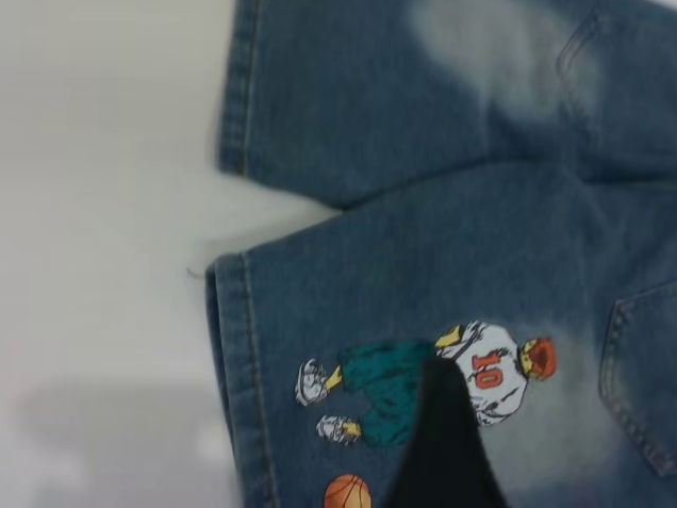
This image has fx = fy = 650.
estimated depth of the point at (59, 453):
33.6 cm
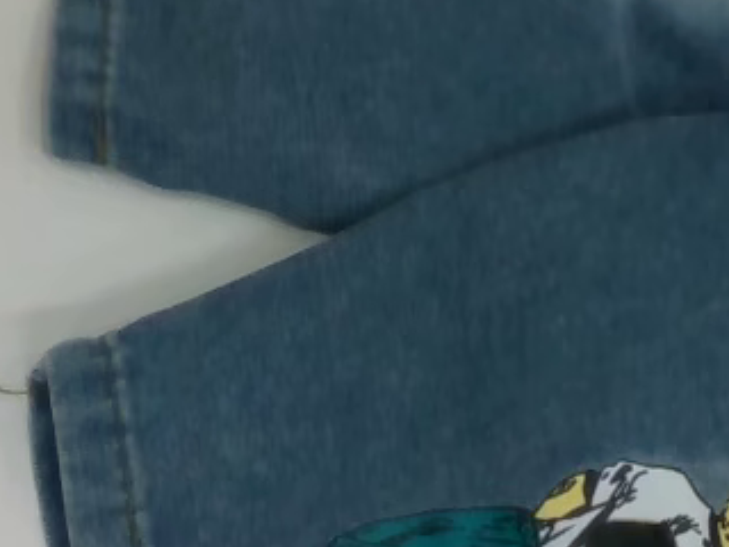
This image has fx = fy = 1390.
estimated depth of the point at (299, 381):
38.2 cm
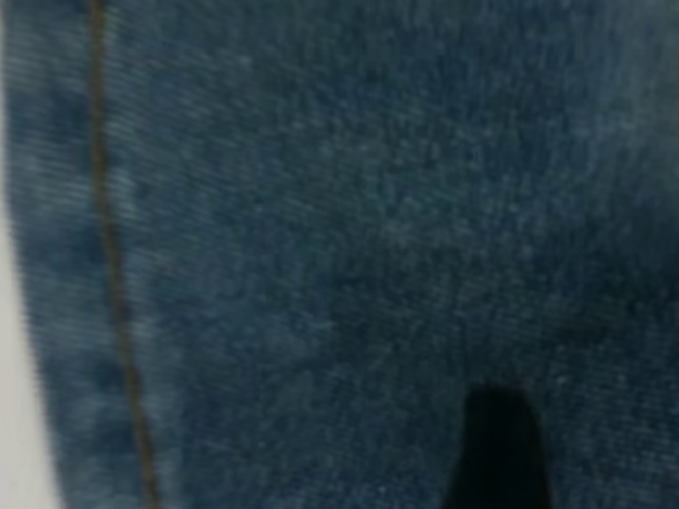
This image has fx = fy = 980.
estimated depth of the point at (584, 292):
13.3 cm
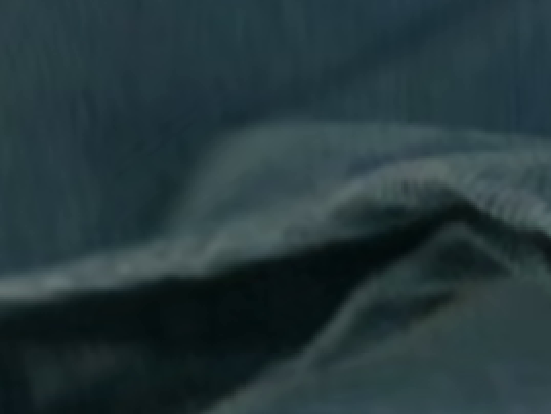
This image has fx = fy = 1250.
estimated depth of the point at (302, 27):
27.3 cm
